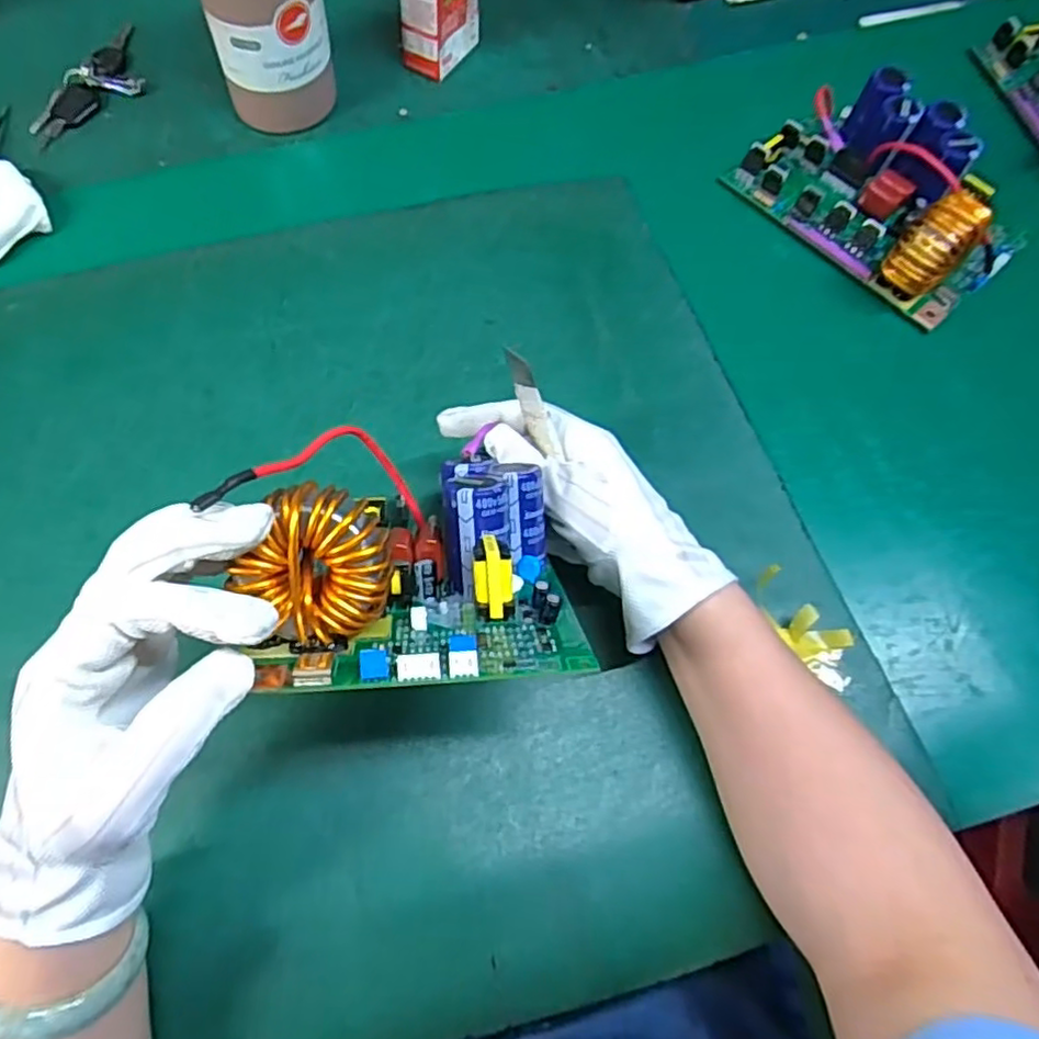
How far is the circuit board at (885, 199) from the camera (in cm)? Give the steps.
Endpoints: (787, 121), (996, 275)
Physical size ~ 19.5 cm
Size in pixels = sqrt((996 - 787)**2 + (275 - 121)**2) = 260 px
Focal length ~ 700 px
Distance from the camera = focal length * physical size / size in pixels = 700 * 19.5 / 260 = 52.5 cm
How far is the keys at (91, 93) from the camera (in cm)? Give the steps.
Endpoints: (132, 25), (41, 147)
Physical size ~ 13.4 cm
Size in pixels = sqrt((132 - 41)**2 + (147 - 25)**2) = 152 px
Distance from the camera = focal length * physical size / size in pixels = 700 * 13.4 / 152 = 61.7 cm
